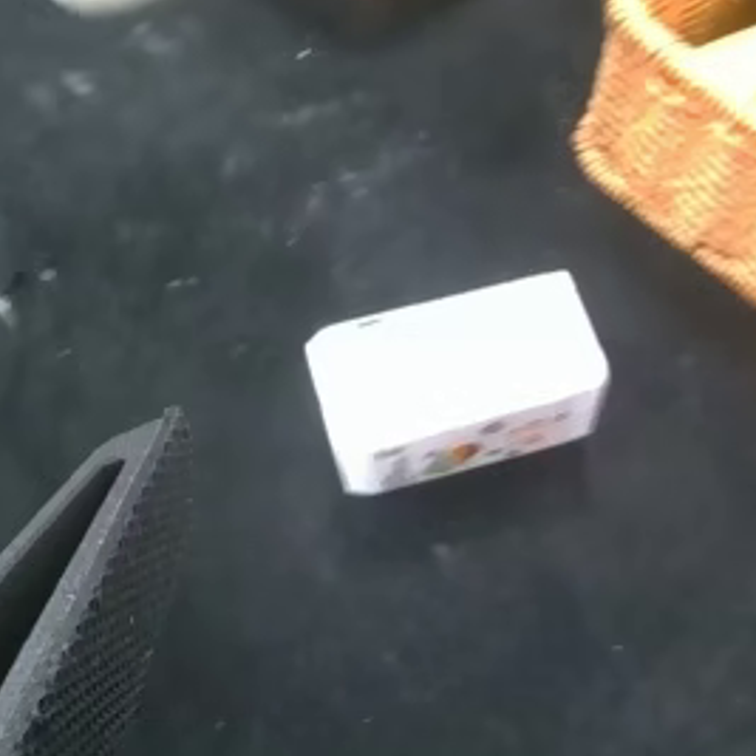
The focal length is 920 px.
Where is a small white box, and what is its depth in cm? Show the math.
Location: (460, 378)
Endpoints: (325, 416), (600, 347)
Apparent size = √((600 − 325)² + (416 − 347)²) = 284 px
Actual size ≈ 8.4 cm
Depth = focal length × actual size ÷ apparent size = 920 × 8.4 ÷ 284 = 27.2 cm
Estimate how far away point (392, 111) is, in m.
0.355
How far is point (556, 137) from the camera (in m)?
0.355
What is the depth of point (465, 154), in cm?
34.9
